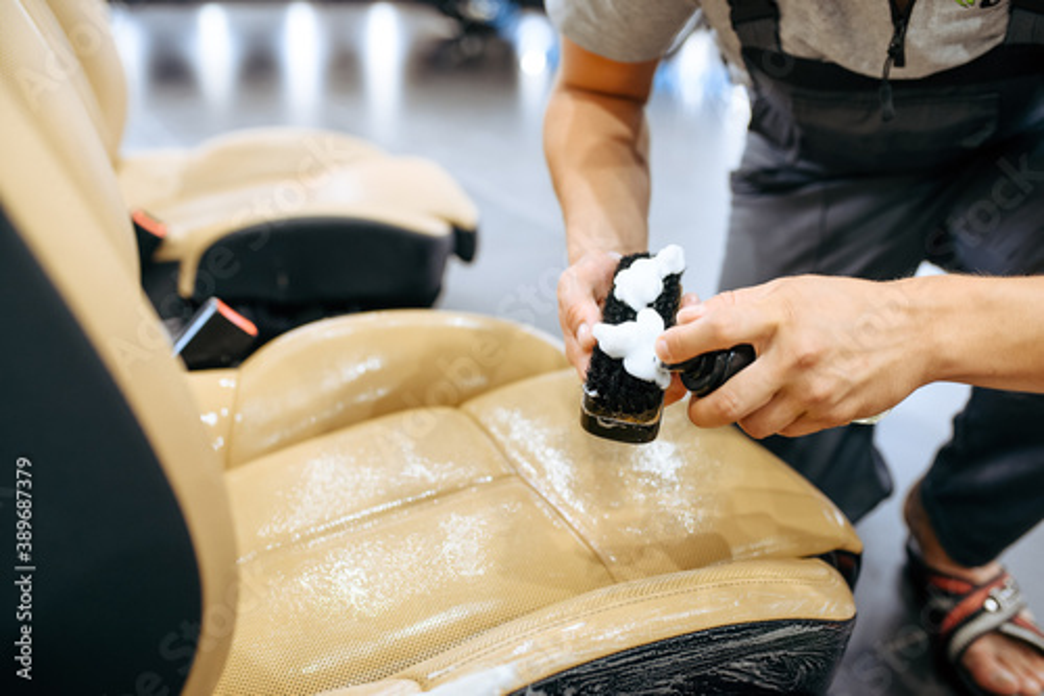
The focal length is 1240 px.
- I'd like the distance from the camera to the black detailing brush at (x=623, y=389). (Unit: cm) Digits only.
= 77.2
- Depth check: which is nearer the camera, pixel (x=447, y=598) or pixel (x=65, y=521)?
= pixel (x=65, y=521)
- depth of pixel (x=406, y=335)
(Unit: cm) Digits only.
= 99.8
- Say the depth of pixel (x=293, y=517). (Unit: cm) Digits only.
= 85.7
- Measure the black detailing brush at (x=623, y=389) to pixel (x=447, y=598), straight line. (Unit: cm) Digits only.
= 17.3
